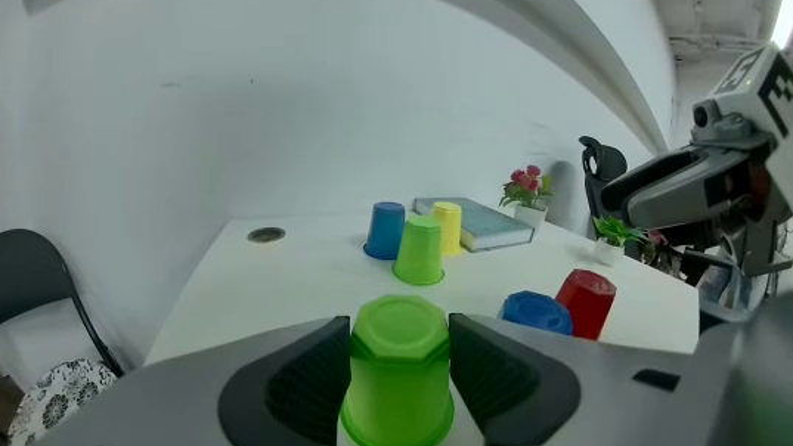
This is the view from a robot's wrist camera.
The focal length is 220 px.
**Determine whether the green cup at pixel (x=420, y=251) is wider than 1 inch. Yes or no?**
yes

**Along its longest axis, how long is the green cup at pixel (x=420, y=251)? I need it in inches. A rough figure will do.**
3 inches

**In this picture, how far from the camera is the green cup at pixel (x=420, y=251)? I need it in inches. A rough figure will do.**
11 inches

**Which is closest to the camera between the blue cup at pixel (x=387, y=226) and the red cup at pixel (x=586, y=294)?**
the red cup

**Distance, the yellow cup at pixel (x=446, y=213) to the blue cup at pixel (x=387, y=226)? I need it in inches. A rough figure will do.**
4 inches

